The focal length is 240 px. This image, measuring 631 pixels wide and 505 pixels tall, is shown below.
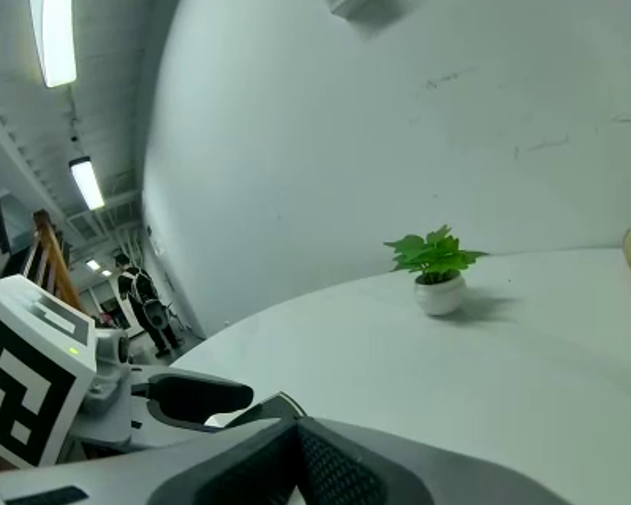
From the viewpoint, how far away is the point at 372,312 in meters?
0.350

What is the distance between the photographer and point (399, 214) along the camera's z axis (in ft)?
1.674

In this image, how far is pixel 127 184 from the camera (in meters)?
3.016

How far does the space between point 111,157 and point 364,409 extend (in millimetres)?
3584

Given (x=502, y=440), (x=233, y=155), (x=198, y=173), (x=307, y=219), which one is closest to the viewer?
(x=502, y=440)

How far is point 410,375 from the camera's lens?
0.188 metres

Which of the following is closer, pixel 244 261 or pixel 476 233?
pixel 476 233

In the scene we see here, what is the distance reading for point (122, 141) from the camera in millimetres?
2224

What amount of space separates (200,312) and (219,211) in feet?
6.005

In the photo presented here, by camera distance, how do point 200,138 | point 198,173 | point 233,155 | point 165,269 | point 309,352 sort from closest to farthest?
point 309,352, point 233,155, point 200,138, point 198,173, point 165,269

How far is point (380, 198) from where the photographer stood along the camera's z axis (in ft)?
1.754

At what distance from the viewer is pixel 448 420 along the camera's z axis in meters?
0.128

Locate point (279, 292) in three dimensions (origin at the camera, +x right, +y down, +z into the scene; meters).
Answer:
(-0.156, 0.167, 1.007)

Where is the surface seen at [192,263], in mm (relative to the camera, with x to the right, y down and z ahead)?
(-1093, 68, 1984)

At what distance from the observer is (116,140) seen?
213.1 centimetres

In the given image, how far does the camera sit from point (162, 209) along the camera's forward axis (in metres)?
2.192

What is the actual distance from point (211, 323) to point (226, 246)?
1.440 metres

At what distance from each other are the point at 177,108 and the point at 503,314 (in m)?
1.596

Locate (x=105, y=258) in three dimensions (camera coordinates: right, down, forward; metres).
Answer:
(-4.083, -0.066, 3.763)

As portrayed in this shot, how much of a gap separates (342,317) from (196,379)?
0.254 metres

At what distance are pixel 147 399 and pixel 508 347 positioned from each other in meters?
0.285
